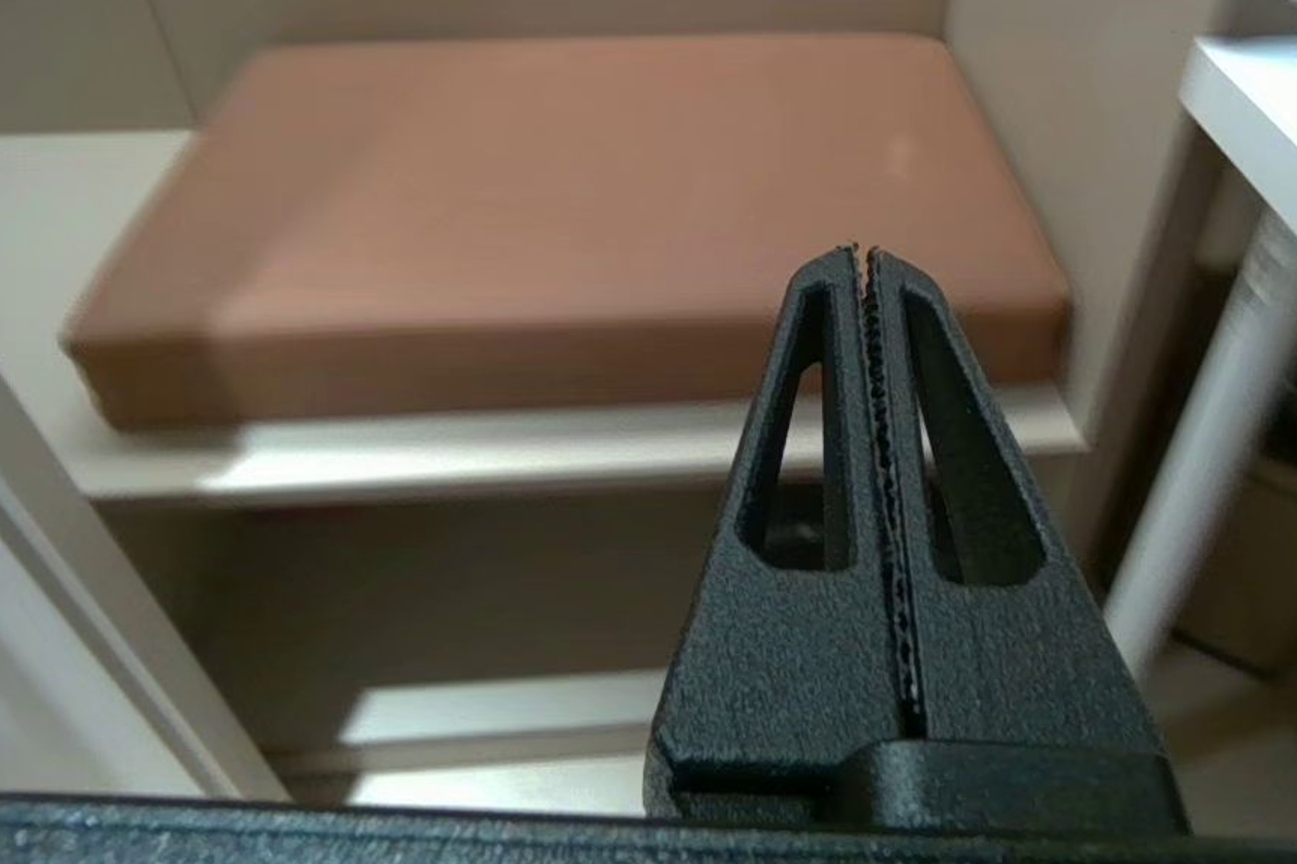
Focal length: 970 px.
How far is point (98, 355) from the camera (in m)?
0.631
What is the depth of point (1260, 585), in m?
0.931
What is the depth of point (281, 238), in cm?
69.3
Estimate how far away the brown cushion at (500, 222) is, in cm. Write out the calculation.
Real span ~ 66.4 cm
Endpoints: (121, 242), (1019, 196)
Span in the image = sqrt((1019 - 121)**2 + (242 - 196)**2) = 899 px
Depth = focal length * real span / span in the image = 970 * 66.4 / 899 = 71.6 cm
